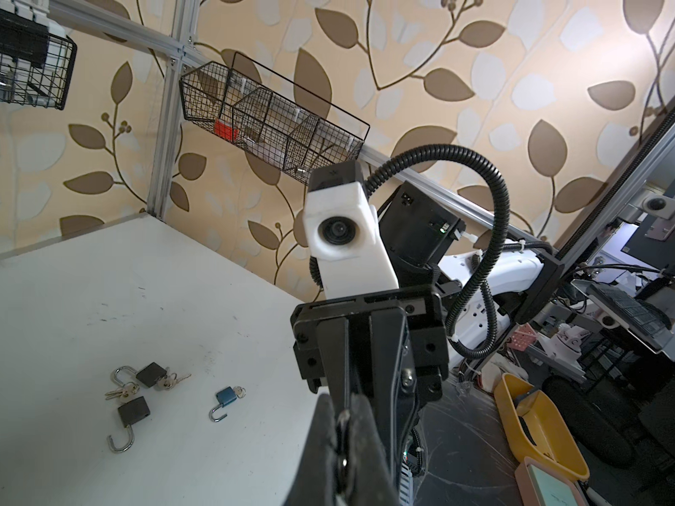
Query: Of the surface at (495, 426) and the blue spare at (226, 395), which one is farther from the camera? Tell me briefly.
Result: The surface at (495, 426) is the more distant one.
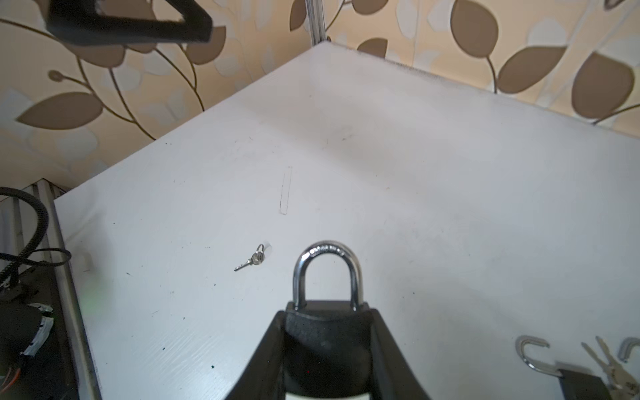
Query: Of the key at (251, 262) and the black padlock at (327, 332), which one is farther from the camera? Tell me briefly.
Result: The key is the more distant one.
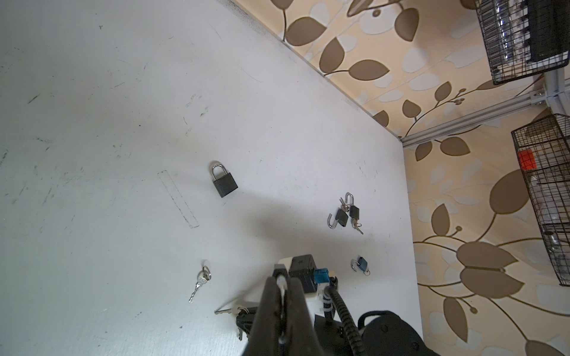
Query: Of the surface at (227, 199) and the small blue padlock at (361, 265), which one is farther from the camera? Tell me briefly.
Result: The small blue padlock at (361, 265) is the more distant one.
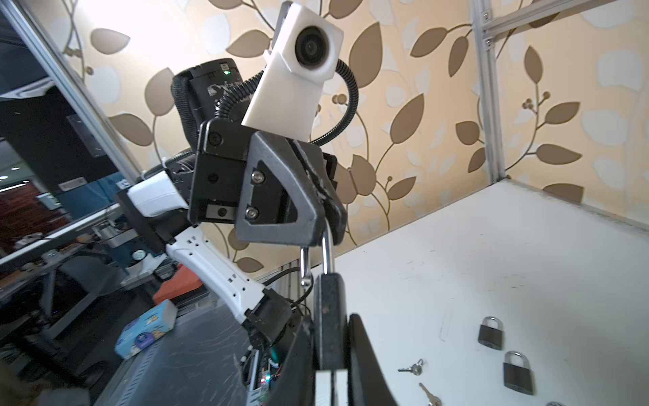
Query: Of the black padlock at (328, 309) and the surface at (285, 336), which one is farther from the camera? Tell me briefly.
Result: The surface at (285, 336) is the more distant one.
